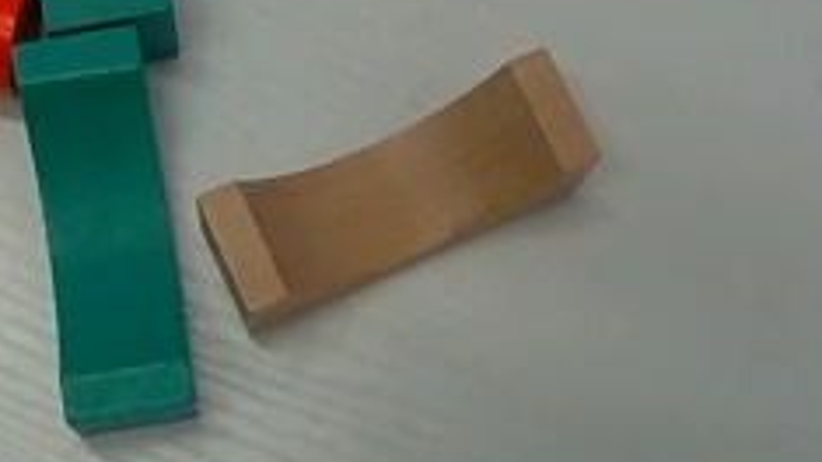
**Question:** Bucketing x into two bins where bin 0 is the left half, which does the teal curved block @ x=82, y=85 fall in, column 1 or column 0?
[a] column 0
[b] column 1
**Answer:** [a]

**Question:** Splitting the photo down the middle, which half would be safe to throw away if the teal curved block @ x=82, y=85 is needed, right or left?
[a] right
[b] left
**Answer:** [a]

